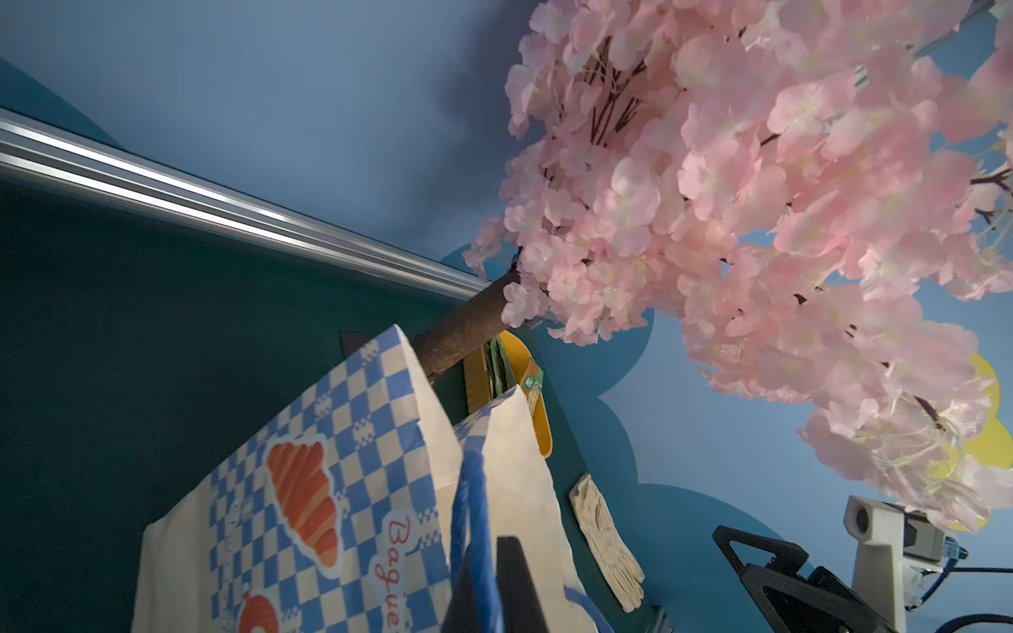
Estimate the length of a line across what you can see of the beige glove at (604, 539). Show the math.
Real size ≈ 25.4 cm
Edge pixels: (576, 486), (639, 604)
Size in pixels = √((639 − 576)² + (604 − 486)²) = 134 px
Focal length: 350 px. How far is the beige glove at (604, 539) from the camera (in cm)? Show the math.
Distance from the camera = focal length × real size / size in pixels = 350 × 25.4 / 134 = 66.3 cm
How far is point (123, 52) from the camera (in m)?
0.262
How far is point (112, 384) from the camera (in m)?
0.279
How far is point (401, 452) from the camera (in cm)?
14.1
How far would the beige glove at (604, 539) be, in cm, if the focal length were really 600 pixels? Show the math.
Distance from the camera = focal length × real size / size in pixels = 600 × 25.4 / 134 = 113.7 cm
